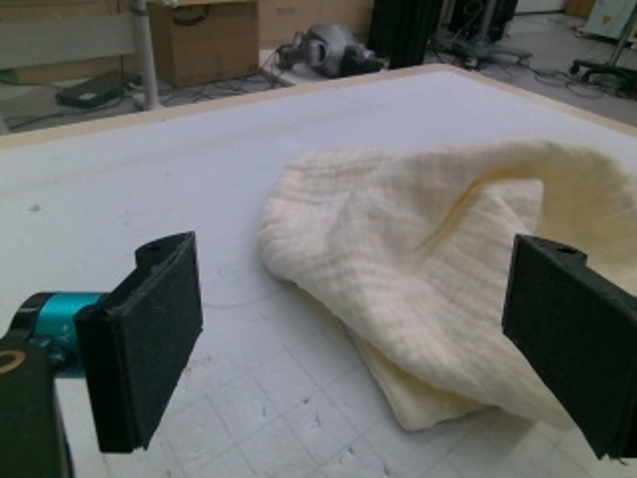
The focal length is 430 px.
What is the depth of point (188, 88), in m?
2.257
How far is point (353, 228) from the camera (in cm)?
19.9
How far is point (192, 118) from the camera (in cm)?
38.4
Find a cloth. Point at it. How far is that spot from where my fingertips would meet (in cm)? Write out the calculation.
Where the fingertips would meet: pixel (347, 267), depth ≈ 11.4 cm
Cloth: pixel (391, 224), depth ≈ 20.2 cm
Ahead = object depth - fingertip depth = 20.2 - 11.4 = 8.8 cm
Right of the fingertips ≈ 2.8 cm
Down from the fingertips ≈ -1.4 cm
Total distance = √(ahead² + right² + down²) = √(8.8² + 2.8² + (-1.4)²) = 9.3 cm
